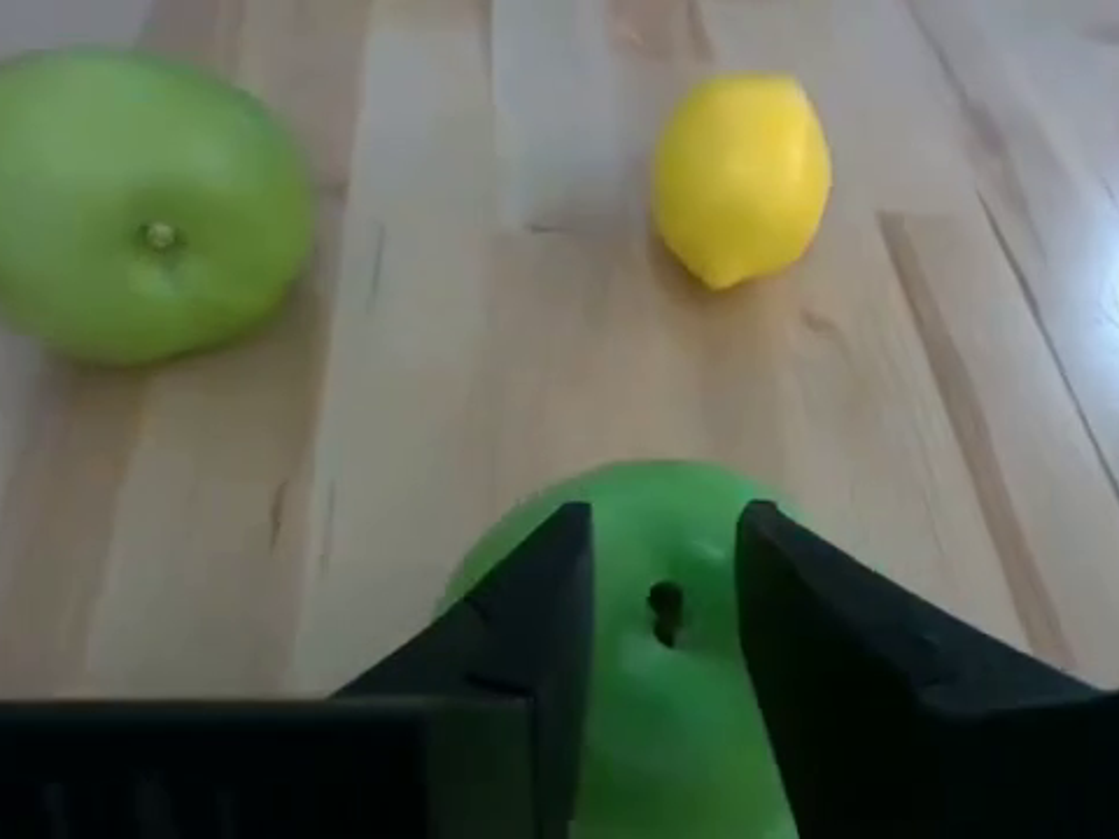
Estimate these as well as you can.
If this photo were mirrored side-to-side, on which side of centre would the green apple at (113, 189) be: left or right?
right
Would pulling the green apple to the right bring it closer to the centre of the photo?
yes
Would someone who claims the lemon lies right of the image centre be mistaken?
no
